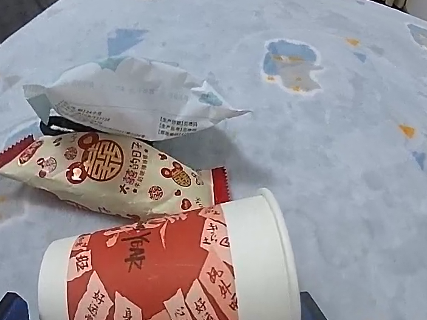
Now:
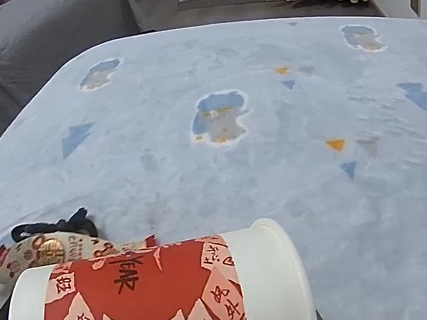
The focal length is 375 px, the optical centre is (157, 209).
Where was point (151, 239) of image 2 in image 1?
[220, 171]
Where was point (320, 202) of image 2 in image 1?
[394, 182]
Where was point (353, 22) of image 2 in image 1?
[417, 23]
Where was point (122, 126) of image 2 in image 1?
[182, 42]
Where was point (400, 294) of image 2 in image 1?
out of view
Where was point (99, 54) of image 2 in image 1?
out of view
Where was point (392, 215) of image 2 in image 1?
out of view
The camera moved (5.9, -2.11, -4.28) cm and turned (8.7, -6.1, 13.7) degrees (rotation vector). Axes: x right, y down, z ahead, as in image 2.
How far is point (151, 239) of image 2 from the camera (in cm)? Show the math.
In image 1: (220, 171)
Lens distortion: small
With the camera's turn undone = (220, 171) rotated by (-8.7, 6.1, -13.7) degrees = (257, 209)
Disparity in x = 257 - 151 = 106 px
Pixels from centre = 257 - 157 = 100 px
Depth = (focal length × move right - pixels from centre × move ahead) / disparity = (375 × 5.9 - 100 × (-4.28)) / 106 = (2212.5 - (-428)) / 106 = 2640.5 / 106 = 24.9 cm
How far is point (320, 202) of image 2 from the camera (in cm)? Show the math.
In image 1: (394, 182)
Lens distortion: too large to triangulate
Depth by eye ≈ 23.4 cm
